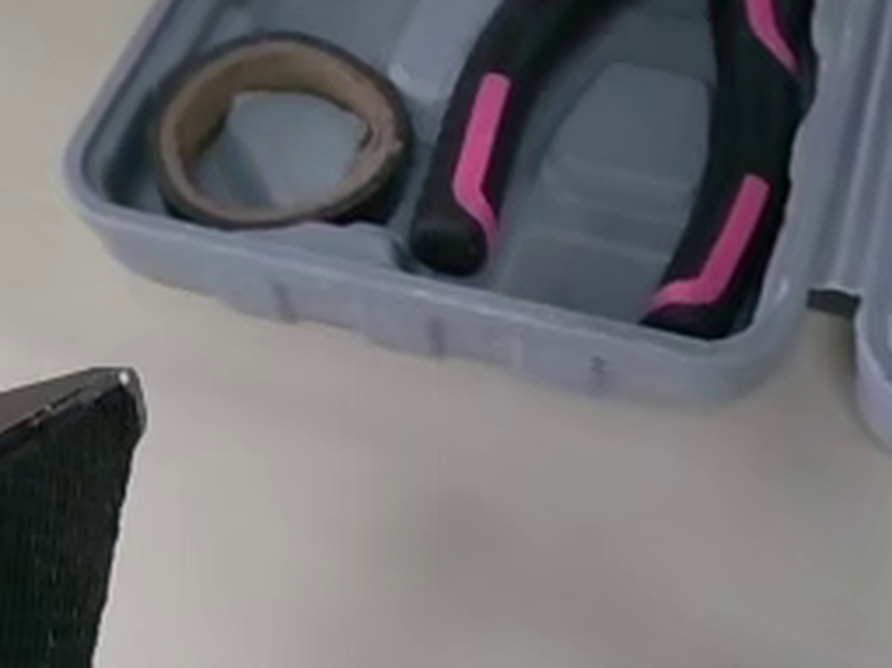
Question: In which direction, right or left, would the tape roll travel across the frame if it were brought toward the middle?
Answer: Right.

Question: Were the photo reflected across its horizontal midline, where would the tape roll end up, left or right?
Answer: Left.

